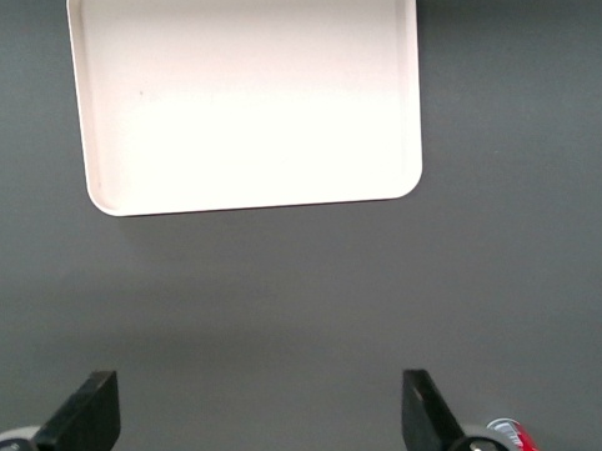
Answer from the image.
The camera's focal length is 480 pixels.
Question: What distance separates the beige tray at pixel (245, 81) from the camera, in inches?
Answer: 19.9 in

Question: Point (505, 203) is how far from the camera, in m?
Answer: 0.529 m

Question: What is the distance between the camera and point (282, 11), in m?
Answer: 0.497 m

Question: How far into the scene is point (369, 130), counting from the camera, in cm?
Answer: 51.4 cm

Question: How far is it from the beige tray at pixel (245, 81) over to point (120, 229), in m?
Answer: 0.209 m

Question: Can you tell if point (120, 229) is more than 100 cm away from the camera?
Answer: No

